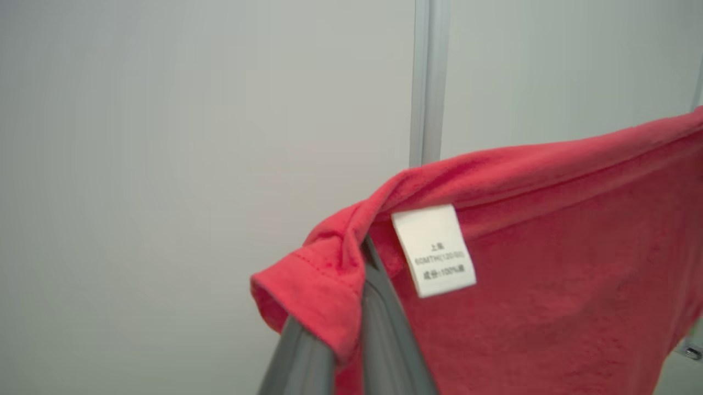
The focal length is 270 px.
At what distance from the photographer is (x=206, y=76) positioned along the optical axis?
1.134 feet

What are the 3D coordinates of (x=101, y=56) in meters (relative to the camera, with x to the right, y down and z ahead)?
(-0.292, -0.182, 0.295)

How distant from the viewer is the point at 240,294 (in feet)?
1.42

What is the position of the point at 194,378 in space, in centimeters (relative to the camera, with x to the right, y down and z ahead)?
(-25.6, 27.4, 42.8)

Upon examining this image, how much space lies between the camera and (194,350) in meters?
0.42

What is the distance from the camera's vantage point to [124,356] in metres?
0.38

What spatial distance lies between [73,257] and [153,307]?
11.9 cm

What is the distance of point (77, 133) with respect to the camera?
30.4 cm

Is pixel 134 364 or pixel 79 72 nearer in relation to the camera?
pixel 79 72

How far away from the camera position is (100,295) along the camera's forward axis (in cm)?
35.1

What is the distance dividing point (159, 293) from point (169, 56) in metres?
0.32

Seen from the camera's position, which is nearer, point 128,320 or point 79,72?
point 79,72

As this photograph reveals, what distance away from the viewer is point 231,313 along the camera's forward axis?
1.417 feet

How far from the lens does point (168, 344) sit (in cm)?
40.1

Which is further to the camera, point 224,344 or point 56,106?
point 224,344

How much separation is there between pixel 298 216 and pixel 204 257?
0.15 meters

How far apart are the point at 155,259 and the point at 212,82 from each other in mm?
257

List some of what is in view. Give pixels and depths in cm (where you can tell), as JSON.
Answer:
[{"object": "vertical metal strip", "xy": [429, 83]}, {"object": "pale grey wall panel", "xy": [165, 165], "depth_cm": 35.1}]
